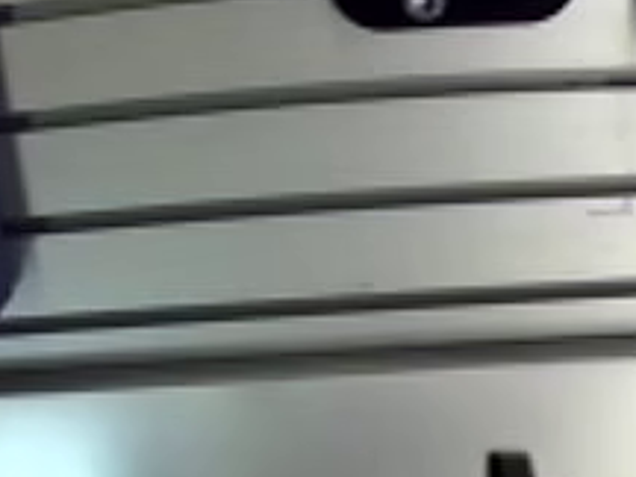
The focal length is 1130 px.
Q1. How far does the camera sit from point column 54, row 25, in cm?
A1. I'd say 48.8 cm.

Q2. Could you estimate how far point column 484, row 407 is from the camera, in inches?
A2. Maybe 20.9 in.

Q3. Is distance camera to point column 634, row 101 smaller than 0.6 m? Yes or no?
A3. yes

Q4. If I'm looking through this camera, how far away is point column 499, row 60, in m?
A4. Somewhere near 0.483 m.

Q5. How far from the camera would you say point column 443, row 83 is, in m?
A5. The depth is 0.493 m.

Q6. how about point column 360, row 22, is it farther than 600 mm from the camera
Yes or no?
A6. no

